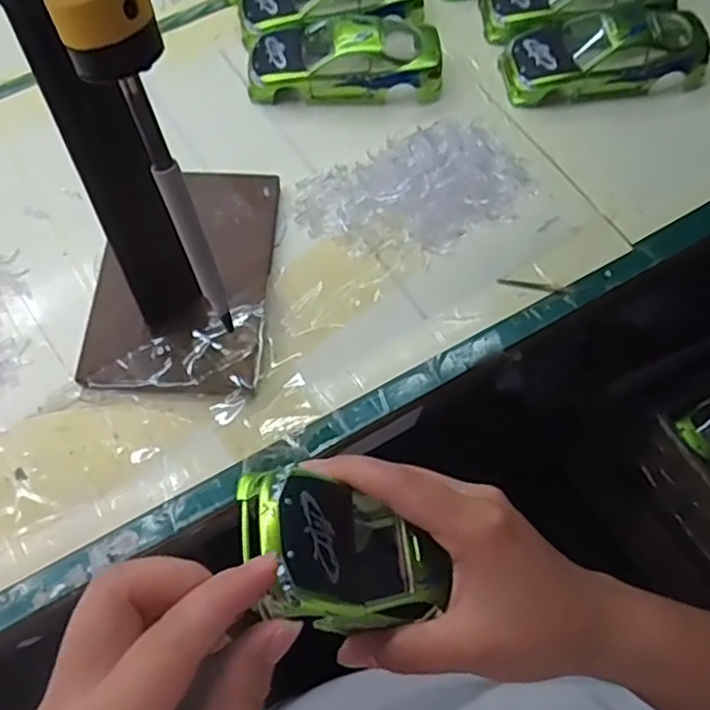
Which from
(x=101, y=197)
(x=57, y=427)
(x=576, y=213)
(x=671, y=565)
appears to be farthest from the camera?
(x=671, y=565)

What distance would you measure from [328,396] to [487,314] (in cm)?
10.6

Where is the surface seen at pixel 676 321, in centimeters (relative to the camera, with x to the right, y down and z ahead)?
(48.3, -4.6, 105.6)

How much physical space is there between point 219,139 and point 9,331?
0.186 m

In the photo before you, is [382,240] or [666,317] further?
[666,317]

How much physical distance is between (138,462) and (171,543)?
0.158 ft

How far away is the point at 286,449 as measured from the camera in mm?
351

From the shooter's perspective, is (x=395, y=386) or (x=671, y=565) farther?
(x=671, y=565)

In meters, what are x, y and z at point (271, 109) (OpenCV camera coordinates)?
(-0.058, -0.165, 0.465)

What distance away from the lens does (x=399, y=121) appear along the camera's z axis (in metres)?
0.464

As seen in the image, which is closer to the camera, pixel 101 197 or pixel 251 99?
pixel 101 197

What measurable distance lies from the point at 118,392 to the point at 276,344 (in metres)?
0.093

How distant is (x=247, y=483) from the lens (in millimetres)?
229

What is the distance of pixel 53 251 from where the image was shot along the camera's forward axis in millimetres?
401

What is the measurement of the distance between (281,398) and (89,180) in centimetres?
14.9

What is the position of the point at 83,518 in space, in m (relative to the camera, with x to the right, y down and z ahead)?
(-0.141, 0.085, 0.327)

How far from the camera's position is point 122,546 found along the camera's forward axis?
1.057ft

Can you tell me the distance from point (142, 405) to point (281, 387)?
0.077 m

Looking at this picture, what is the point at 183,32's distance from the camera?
497 mm

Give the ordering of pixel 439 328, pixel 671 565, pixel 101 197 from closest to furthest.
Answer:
pixel 101 197
pixel 439 328
pixel 671 565

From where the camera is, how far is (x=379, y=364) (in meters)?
0.377

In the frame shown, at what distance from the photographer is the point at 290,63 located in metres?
0.450

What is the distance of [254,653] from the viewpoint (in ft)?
0.603
